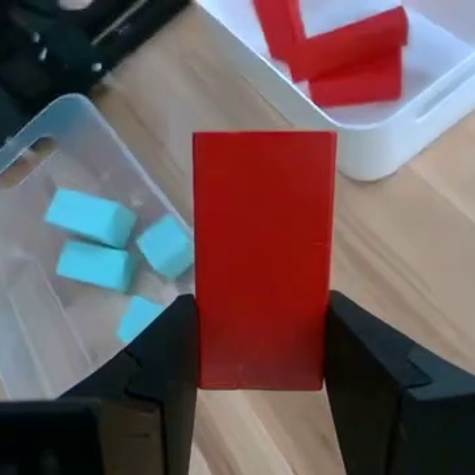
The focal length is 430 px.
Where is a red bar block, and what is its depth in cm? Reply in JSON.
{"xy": [264, 172], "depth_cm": 9.2}
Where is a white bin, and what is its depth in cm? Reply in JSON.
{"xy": [466, 32], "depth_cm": 30.4}
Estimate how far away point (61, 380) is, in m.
0.323
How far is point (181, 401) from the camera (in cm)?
8.2
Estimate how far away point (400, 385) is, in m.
0.062
